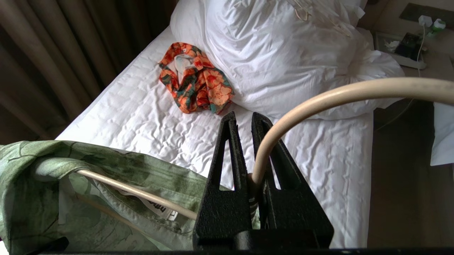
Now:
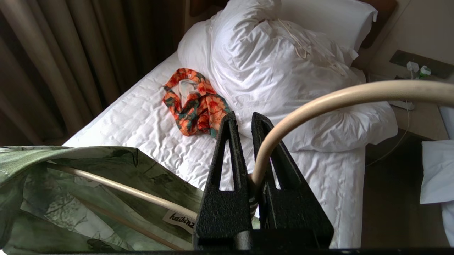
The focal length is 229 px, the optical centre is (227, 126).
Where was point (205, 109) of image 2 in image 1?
[204, 85]
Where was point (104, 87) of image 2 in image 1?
[99, 68]
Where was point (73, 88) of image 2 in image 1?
[68, 73]
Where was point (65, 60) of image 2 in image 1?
[56, 44]
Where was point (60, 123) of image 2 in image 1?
[60, 110]
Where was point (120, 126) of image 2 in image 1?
[118, 109]
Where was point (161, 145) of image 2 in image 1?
[162, 125]
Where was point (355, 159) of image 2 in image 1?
[363, 125]
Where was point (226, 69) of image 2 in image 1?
[222, 40]
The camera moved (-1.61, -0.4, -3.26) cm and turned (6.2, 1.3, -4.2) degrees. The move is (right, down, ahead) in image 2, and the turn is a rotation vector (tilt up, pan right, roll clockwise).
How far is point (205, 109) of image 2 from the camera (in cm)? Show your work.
In image 1: (204, 85)
Lens distortion: small
With the camera's turn undone = (204, 85) rotated by (-6.2, -1.3, 4.2) degrees = (201, 108)
Parallax in x = 201 - 205 = -4 px, too small to triangulate
Depth ~ 99.9 cm
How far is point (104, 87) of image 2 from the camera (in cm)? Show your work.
In image 1: (99, 68)
Lens distortion: small
With the camera's turn undone = (99, 68) rotated by (-6.2, -1.3, 4.2) degrees = (99, 84)
Parallax in x = 99 - 104 = -5 px, too small to triangulate
Depth ~ 173.0 cm
